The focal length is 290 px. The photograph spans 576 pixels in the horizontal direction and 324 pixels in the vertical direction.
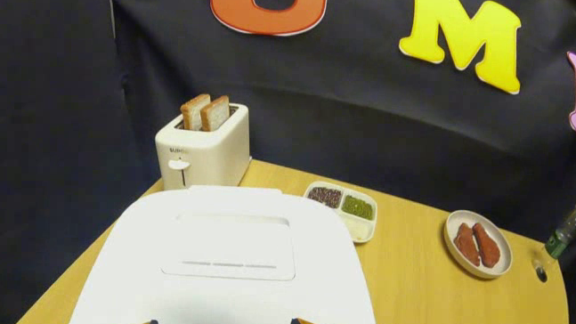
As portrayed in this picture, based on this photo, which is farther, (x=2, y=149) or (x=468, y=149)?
(x=468, y=149)

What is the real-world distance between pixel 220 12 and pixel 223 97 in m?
0.283

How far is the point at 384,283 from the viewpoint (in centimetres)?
38.6

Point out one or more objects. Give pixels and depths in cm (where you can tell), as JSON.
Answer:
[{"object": "shut rice cooker", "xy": [222, 273]}, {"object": "toaster", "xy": [203, 146], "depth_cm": 41.6}]

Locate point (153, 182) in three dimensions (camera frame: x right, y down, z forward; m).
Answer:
(-0.431, 0.064, 0.840)

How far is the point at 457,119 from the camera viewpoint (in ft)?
1.947

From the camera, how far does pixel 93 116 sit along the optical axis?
1.972ft

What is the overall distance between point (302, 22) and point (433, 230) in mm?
570

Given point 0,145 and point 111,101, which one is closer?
point 0,145

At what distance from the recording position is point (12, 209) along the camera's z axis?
1.486 ft

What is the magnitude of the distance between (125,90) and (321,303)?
0.744m

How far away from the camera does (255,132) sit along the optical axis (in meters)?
0.695

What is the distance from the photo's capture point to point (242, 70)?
63.9cm

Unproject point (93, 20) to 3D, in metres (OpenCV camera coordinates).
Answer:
(-0.443, -0.433, 0.499)

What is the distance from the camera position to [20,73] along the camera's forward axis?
1.282 ft

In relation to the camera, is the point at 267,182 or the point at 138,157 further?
the point at 138,157

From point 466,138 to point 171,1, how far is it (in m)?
0.803

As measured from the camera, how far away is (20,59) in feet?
1.235
